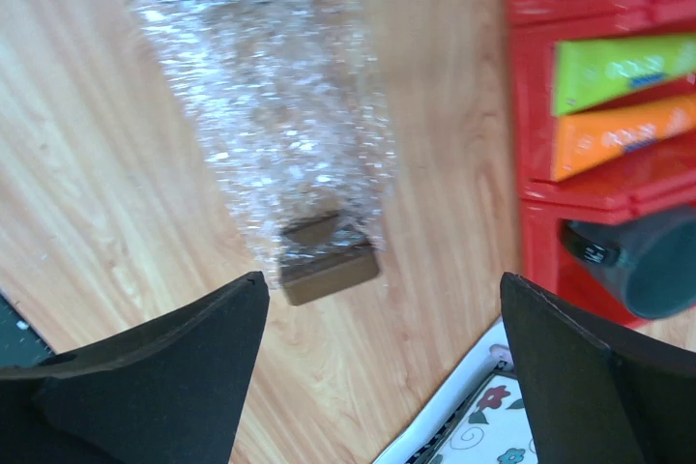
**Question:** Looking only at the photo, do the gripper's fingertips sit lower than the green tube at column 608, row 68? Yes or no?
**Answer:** Yes.

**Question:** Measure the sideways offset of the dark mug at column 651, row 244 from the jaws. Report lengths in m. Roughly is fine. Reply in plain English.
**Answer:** Centering the tool tip on the dark mug at column 651, row 244 calls for a sideways translation of 0.19 m right.

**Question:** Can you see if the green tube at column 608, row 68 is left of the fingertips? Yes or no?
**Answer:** no

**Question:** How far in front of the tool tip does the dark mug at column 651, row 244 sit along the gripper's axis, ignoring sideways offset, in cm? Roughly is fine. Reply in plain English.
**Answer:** The axial distance from the jaws to the dark mug at column 651, row 244 is 9 cm.

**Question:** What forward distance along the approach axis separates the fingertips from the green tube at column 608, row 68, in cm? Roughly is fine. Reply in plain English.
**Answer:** To be level with the green tube at column 608, row 68, the gripper must still advance 17 cm.

